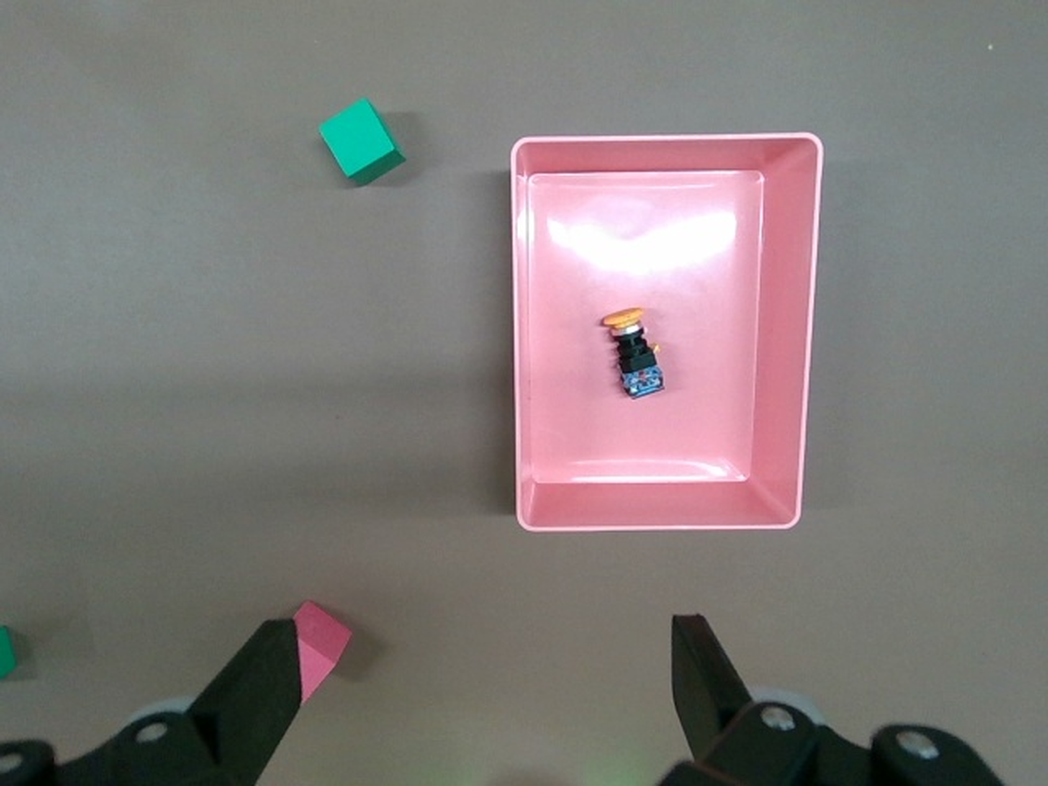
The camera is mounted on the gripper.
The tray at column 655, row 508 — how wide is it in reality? 26.3 centimeters
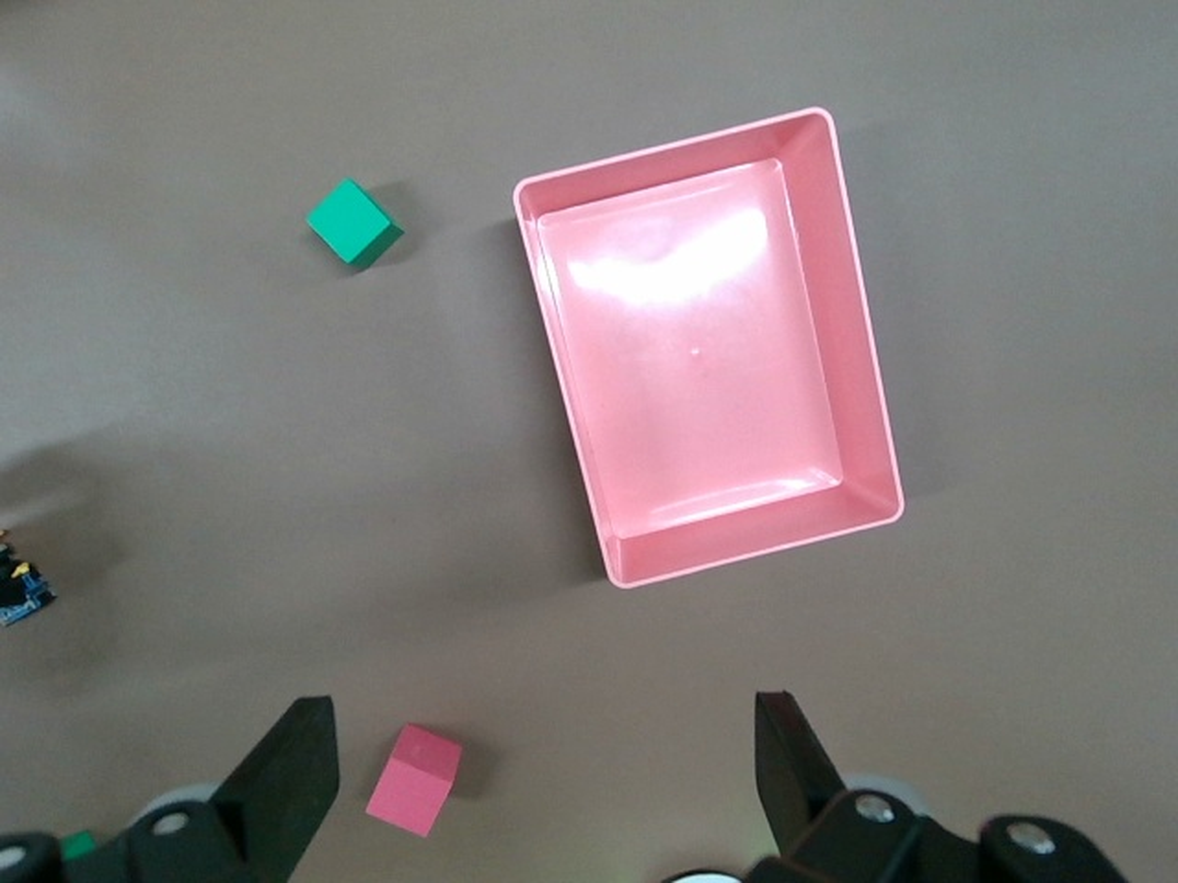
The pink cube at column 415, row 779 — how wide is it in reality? 6.2 centimeters
